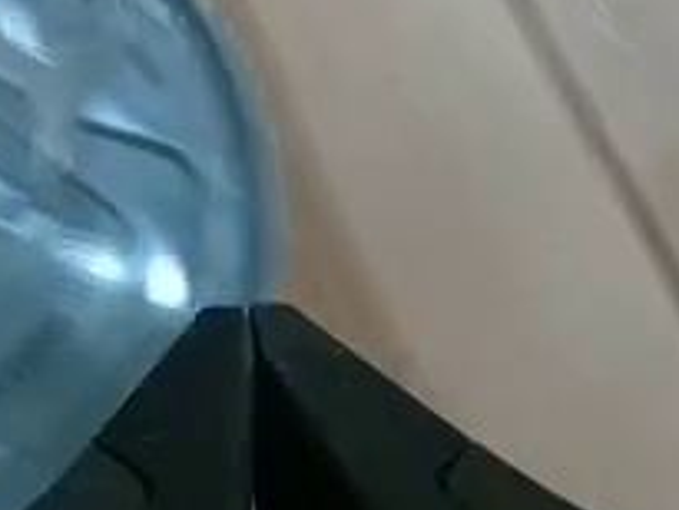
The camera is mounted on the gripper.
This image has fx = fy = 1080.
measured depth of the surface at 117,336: 12.7 cm
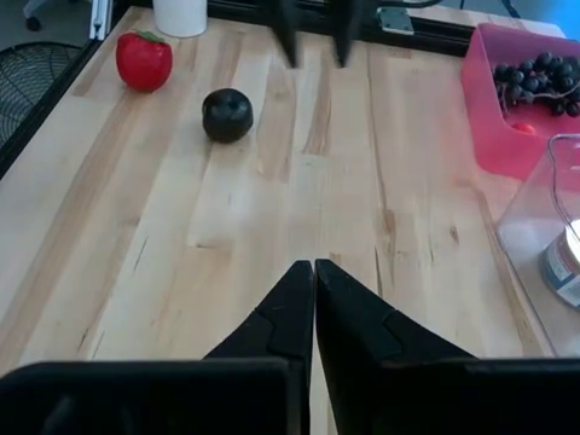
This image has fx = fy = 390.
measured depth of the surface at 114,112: 44.3 cm
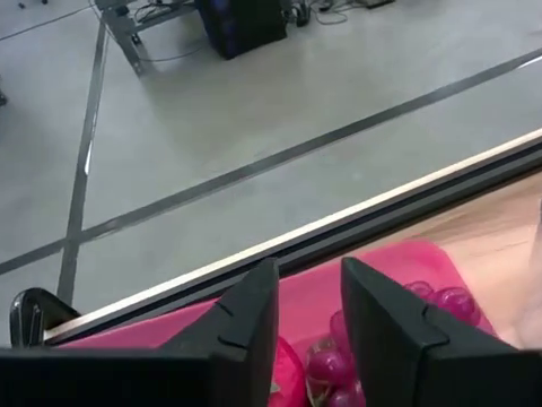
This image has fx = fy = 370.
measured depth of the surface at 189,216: 158.4 cm
